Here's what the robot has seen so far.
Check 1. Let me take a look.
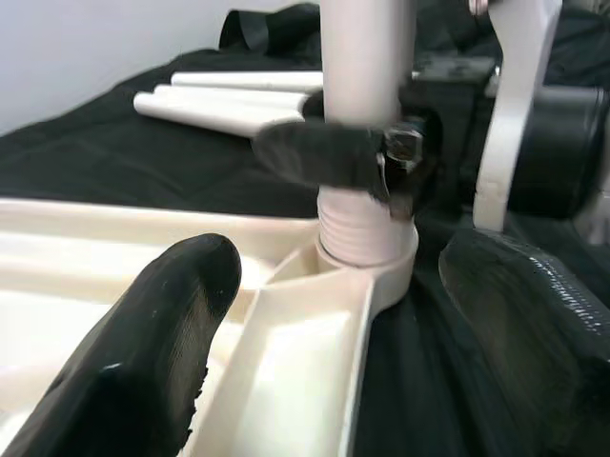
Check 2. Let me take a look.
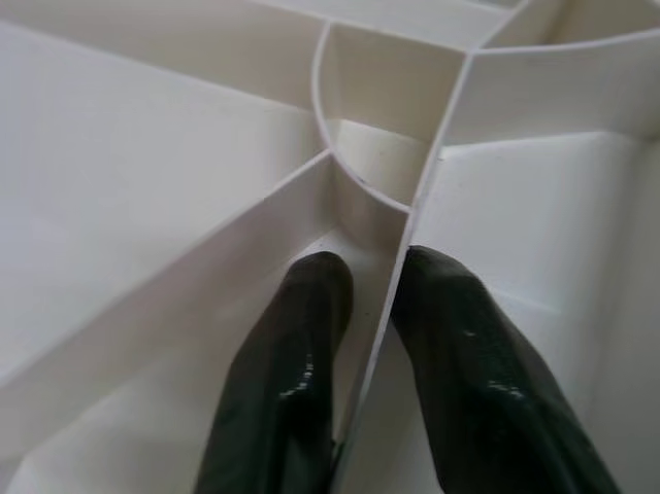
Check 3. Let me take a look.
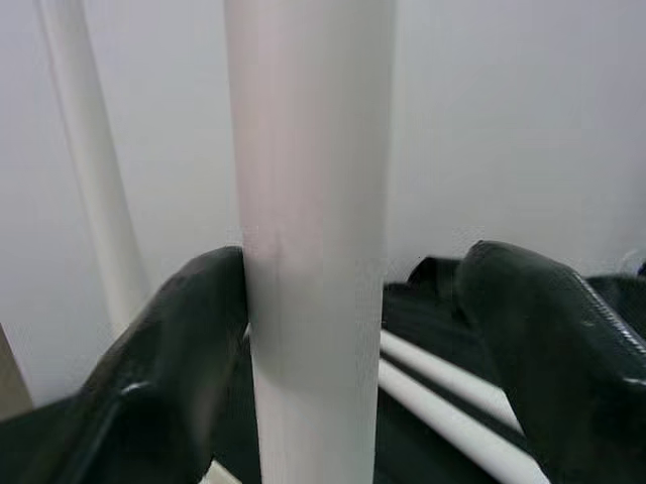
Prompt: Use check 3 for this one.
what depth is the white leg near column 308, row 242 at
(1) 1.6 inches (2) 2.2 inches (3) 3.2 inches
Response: (3)

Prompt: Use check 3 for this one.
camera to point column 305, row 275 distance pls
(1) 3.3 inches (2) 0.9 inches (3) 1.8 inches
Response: (1)

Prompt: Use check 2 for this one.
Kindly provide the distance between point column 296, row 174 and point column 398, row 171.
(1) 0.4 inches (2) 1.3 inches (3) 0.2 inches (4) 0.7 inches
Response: (2)

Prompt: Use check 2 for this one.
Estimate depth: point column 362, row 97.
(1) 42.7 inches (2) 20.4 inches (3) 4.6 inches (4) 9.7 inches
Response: (3)

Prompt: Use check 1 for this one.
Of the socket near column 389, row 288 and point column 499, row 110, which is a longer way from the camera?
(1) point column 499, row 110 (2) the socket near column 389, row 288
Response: (2)

